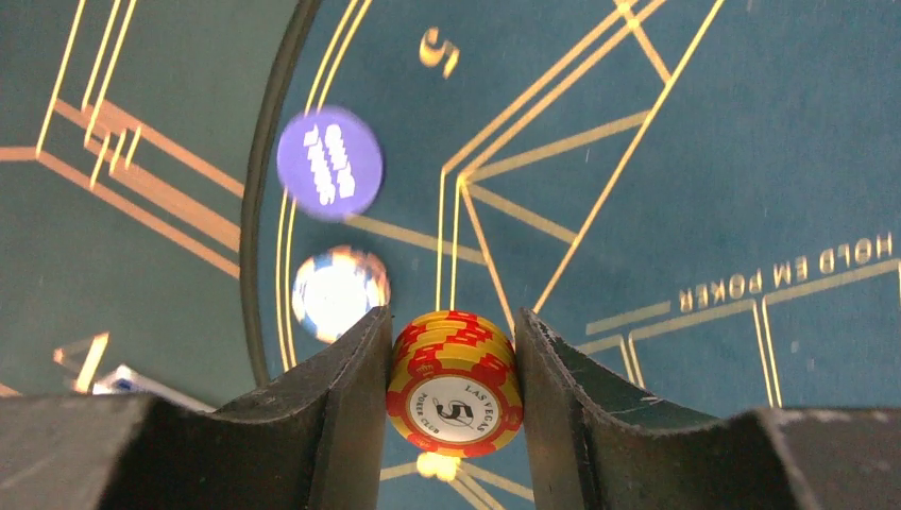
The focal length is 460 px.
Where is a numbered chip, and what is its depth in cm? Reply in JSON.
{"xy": [342, 286], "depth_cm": 20.4}
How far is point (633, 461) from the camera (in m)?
0.046
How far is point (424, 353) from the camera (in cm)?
12.6
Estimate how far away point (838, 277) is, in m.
0.209
